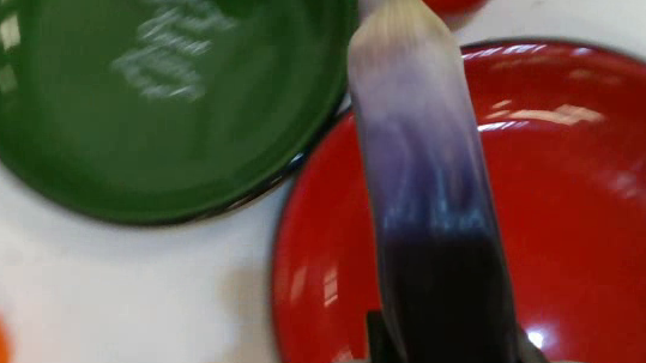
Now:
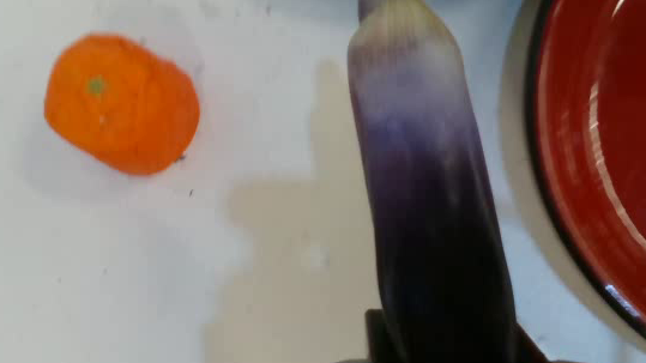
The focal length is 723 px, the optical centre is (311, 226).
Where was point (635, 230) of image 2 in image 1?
out of view
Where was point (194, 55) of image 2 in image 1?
[1, 300]
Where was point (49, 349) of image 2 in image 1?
out of view
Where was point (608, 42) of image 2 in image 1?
[342, 258]
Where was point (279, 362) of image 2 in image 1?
out of view
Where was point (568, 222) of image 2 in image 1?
out of view
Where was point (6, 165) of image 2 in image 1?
out of view
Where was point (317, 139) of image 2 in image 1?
out of view
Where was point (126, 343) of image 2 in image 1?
out of view
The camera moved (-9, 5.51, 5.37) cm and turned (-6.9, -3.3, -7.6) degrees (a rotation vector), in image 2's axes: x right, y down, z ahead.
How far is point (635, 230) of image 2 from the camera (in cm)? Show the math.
In image 1: out of view, so can't triangulate
Depth ≈ 30.8 cm
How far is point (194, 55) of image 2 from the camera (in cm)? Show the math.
In image 1: (1, 300)
Lens distortion: small
Corrected for the turn = (1, 300) rotated by (6.9, 3.3, 7.6) degrees = (48, 174)
Parallax in x = 48 - 194 = -146 px
Pixels from centre = 48 - 311 = -263 px
Depth = (focal length * move right - pixels from centre * move ahead) / parallax = (723 * (-9) - (-263) * 5.37) / (-146) = (-6507 - (-1412.31)) / (-146) = -5094.69 / (-146) = 34.9 cm
